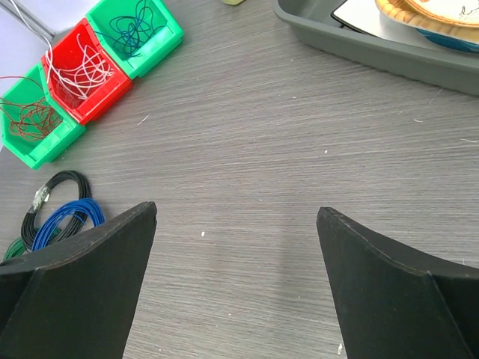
Query: lateral delta fingertips to the blue coil near (87, 206)
Result: It's 8.7 inches to the left.
Query: Approach-axis distance from fingertips to the blue coil near (87, 206), please.
Result: 6.2 inches from the fingertips.
